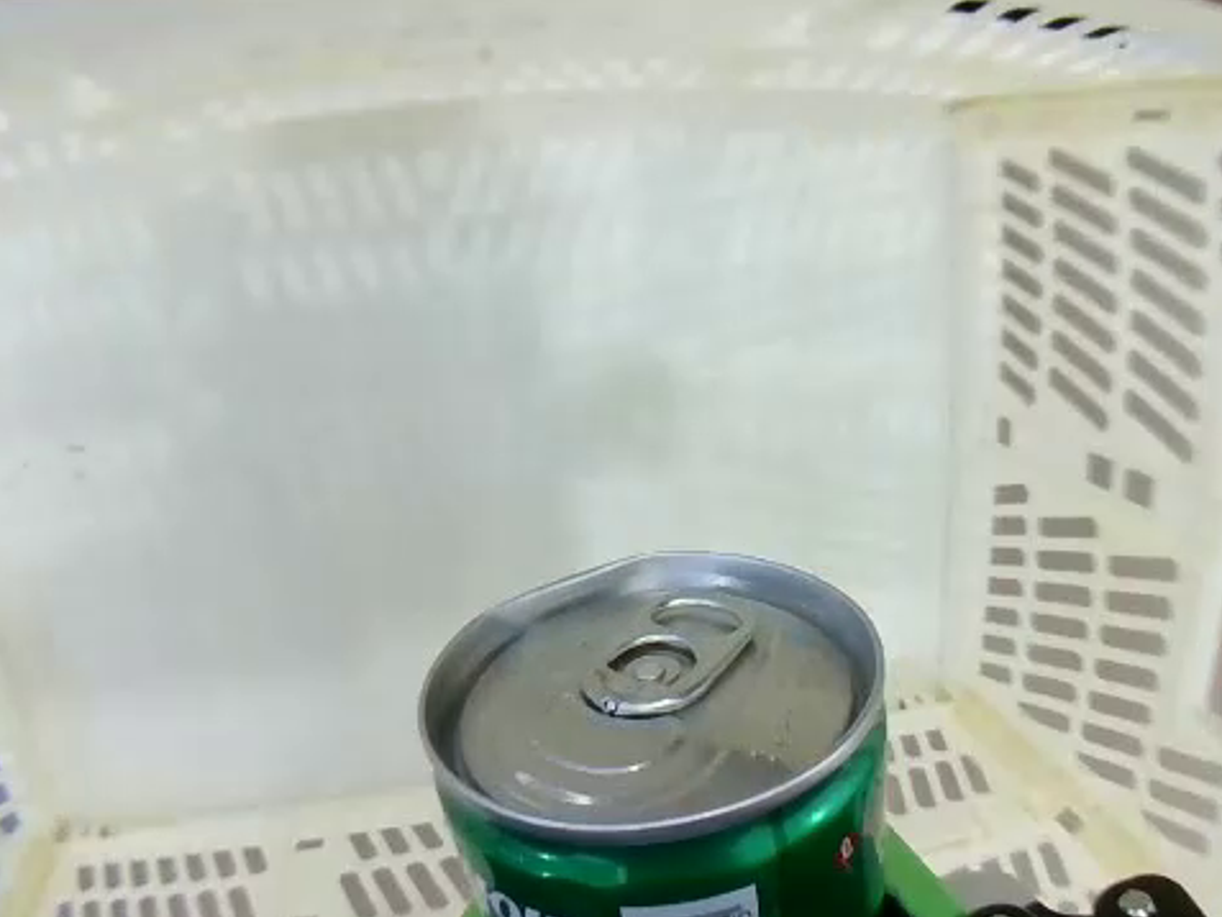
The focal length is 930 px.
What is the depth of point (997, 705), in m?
0.332
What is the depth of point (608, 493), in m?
0.310
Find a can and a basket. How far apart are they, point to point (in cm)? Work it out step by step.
Can: pixel (654, 731), depth ≈ 9.8 cm
Basket: pixel (283, 308), depth ≈ 26.6 cm
Difference in the image plane ≈ 15.0 cm
Depth difference = 26.6 − 9.8 = 16.8 cm
Straight-line distance = √(difference in the image plane² + depth difference²) = √(15.0² + 16.8²) = 22.5 cm
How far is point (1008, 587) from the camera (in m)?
0.313
